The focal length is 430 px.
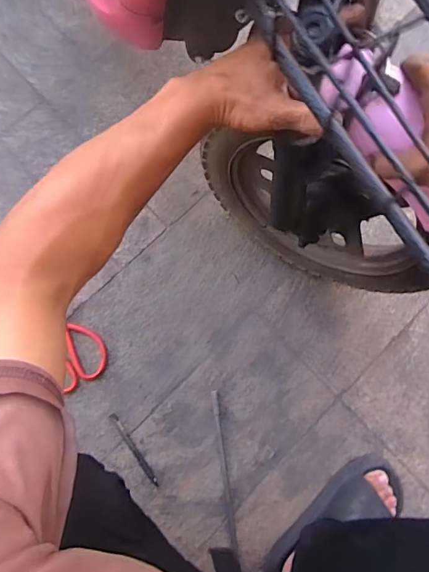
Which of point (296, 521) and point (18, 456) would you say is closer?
point (18, 456)

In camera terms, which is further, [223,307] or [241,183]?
[223,307]

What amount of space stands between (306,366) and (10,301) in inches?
21.21

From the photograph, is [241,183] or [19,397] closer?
[19,397]

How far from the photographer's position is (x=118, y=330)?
69.1 centimetres

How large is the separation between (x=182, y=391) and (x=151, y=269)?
0.20 meters

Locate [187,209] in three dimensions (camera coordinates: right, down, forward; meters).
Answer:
(-0.046, -0.129, 0.732)

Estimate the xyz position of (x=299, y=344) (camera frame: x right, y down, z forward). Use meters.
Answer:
(0.141, 0.098, 0.722)

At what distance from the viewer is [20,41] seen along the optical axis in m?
0.73

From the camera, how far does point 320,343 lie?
725 millimetres

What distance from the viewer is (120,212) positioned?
0.34 metres

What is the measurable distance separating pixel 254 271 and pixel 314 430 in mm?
278

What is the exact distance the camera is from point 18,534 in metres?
0.22

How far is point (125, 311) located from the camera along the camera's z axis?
2.282 ft

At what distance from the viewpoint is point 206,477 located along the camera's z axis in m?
0.68

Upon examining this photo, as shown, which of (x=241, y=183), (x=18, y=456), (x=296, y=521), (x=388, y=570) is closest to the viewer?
(x=18, y=456)

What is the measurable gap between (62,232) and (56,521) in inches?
7.50

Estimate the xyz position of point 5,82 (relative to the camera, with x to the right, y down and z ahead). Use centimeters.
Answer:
(-34.7, -33.8, 72.1)

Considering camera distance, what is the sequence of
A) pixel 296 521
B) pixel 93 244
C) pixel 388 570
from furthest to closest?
pixel 296 521, pixel 388 570, pixel 93 244

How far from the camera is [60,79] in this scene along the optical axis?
72.9 cm

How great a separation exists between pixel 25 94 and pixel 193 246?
1.232 ft

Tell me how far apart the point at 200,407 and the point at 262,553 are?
0.24 m

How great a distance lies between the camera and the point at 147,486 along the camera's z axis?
26.15 inches
